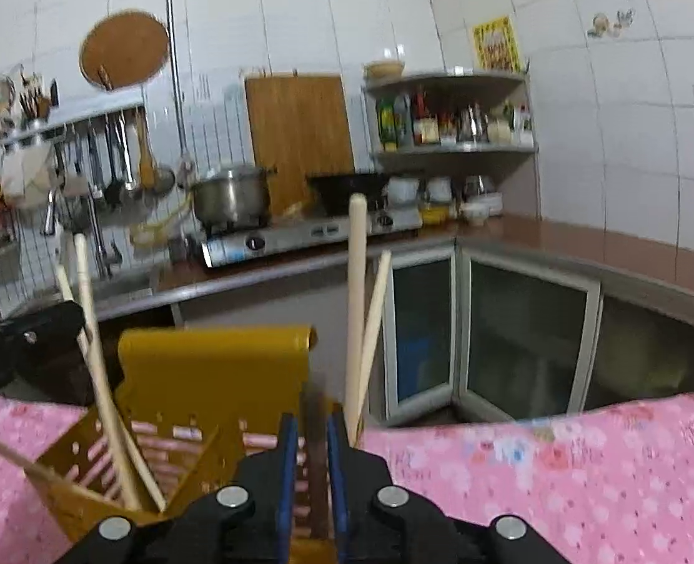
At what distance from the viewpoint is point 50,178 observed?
1.033 metres

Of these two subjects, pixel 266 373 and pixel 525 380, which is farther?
pixel 525 380

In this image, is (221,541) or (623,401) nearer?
(221,541)

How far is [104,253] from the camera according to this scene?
3.785 ft

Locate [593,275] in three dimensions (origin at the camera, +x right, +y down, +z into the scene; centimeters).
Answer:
(60.4, -3.1, 80.5)

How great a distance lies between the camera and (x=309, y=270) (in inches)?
43.92

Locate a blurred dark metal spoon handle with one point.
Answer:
[316,450]

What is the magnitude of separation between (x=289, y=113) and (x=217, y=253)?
0.802 meters

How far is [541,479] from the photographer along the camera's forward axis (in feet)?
0.820

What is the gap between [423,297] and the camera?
1.261m

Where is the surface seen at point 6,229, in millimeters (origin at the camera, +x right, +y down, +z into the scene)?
(-1271, -246, 1026)

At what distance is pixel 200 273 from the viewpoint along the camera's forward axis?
1025mm

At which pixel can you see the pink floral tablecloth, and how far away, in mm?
(589, 499), 217 mm

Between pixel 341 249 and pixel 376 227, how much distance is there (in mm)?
159

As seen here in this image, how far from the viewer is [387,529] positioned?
67 millimetres

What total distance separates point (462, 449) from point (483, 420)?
1.134 meters

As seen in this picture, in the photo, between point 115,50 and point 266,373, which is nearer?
point 266,373

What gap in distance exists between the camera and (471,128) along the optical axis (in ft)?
4.736

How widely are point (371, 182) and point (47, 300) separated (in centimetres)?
116.7
